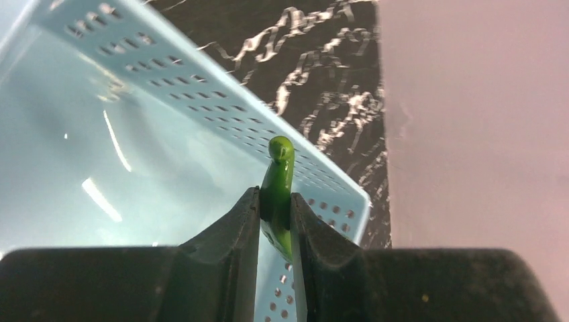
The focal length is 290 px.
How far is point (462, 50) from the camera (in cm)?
37.6
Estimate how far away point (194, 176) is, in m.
0.23
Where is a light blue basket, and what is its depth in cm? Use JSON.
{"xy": [137, 132], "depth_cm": 19.0}
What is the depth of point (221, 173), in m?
0.25
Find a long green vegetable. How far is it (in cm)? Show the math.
Position in the image: (277, 181)
Edges: (259, 198), (290, 199)
Size in pixels = sqrt((290 - 259)^2 + (199 - 198)^2) = 31 px
Real size: about 1.4 cm
Depth = focal length * real size / size in pixels = 290 * 1.4 / 31 = 13.1 cm
